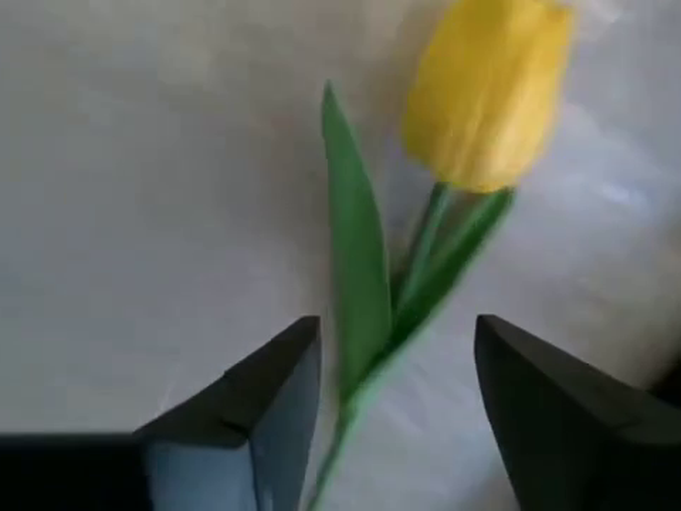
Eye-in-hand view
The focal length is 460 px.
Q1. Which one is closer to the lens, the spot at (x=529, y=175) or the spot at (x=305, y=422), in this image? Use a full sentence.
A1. For the spot at (x=529, y=175) versus the spot at (x=305, y=422), closer to the camera is the spot at (x=305, y=422).

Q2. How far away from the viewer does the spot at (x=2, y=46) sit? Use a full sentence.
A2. The camera sees the spot at (x=2, y=46) at a depth of 4.9 inches.

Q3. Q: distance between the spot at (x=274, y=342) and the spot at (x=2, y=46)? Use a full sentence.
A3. The spot at (x=2, y=46) lies at a distance from the spot at (x=274, y=342) of about 4.4 inches.

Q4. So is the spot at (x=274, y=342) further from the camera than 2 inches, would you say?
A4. Yes

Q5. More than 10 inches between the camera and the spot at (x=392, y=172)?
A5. No

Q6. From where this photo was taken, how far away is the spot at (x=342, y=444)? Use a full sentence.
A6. Measured from the camera, the spot at (x=342, y=444) is 7.5 inches away.

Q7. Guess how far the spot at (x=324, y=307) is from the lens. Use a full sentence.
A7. The depth of the spot at (x=324, y=307) is 6.4 inches.

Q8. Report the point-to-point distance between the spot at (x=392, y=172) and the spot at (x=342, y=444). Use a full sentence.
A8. The vector from the spot at (x=392, y=172) to the spot at (x=342, y=444) has a length of 4.6 inches.

